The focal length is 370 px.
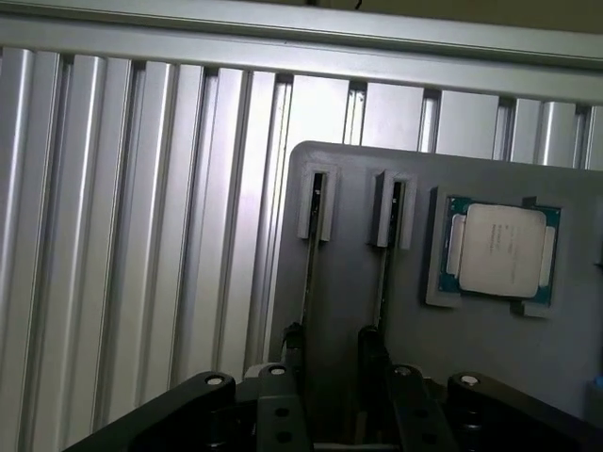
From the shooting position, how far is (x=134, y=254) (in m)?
0.20

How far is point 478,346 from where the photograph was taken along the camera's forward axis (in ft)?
0.61

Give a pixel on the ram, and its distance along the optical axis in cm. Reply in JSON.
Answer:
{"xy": [310, 268], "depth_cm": 18.1}

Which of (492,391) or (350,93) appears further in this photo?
(350,93)

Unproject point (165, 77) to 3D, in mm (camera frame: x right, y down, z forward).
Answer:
(-74, -83, 201)

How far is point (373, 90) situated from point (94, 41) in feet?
0.51

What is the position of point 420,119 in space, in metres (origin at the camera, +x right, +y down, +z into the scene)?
(0.064, -0.060, 0.198)

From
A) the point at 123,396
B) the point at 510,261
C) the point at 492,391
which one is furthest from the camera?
the point at 123,396

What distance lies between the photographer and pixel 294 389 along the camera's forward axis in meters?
0.10

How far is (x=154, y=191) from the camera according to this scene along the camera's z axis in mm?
201

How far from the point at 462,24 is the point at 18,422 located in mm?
322

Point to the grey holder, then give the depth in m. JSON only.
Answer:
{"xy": [349, 188], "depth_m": 0.188}

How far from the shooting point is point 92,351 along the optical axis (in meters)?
0.20

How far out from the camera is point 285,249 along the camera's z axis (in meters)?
0.19

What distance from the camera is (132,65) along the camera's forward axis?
203 millimetres

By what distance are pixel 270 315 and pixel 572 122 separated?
190 millimetres

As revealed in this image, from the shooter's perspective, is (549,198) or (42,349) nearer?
(549,198)

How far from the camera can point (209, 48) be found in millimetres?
200

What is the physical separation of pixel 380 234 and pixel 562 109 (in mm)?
126

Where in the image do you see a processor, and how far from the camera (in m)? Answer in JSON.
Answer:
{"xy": [499, 249], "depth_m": 0.172}
